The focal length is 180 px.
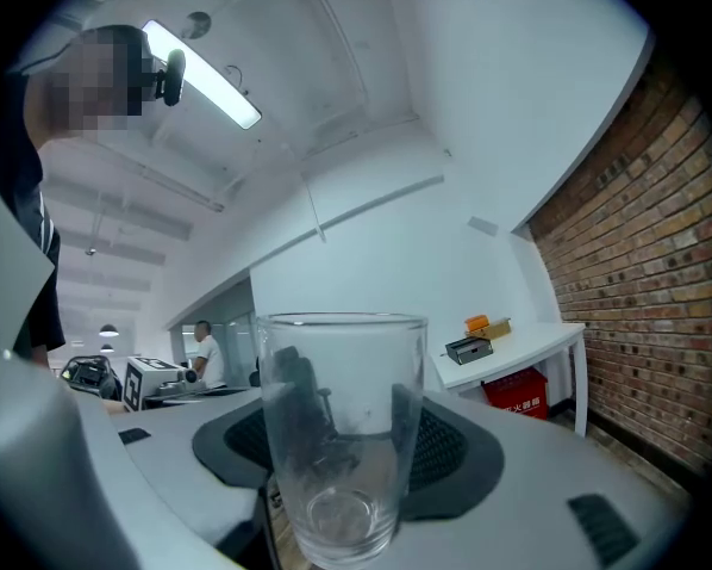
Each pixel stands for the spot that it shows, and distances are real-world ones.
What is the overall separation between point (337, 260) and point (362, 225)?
0.39 m

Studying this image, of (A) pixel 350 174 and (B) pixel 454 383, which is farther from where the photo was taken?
(A) pixel 350 174

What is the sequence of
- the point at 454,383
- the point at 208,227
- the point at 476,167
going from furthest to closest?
the point at 208,227, the point at 476,167, the point at 454,383

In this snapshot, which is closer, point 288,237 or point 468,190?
point 468,190

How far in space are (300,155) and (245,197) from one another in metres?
0.97

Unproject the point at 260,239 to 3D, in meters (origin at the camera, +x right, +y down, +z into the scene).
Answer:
(-1.105, -0.542, 1.901)

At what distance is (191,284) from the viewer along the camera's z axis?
7.660 ft

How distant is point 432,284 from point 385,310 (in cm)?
42.0

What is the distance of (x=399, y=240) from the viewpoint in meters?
1.46

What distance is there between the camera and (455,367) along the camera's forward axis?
2.728ft

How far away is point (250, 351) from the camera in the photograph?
3.38 metres

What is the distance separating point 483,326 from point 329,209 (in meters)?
1.62

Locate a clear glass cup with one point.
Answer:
(343, 428)

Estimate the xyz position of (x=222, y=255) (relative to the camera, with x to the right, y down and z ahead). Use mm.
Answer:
(-1845, -423, 2116)

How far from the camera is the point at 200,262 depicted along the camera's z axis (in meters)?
2.30

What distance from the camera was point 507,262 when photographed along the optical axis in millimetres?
1134

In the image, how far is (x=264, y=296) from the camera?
181.6 centimetres

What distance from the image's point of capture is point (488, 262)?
1214 millimetres
